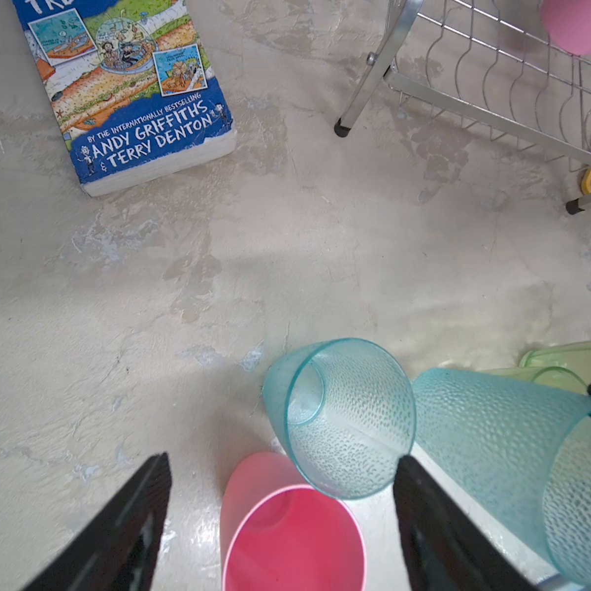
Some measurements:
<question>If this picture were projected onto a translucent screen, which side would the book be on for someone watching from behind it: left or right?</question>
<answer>Right.</answer>
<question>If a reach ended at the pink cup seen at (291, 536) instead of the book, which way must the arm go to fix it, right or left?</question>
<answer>Left.</answer>
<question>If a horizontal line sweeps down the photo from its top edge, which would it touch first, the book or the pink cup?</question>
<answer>The book.</answer>
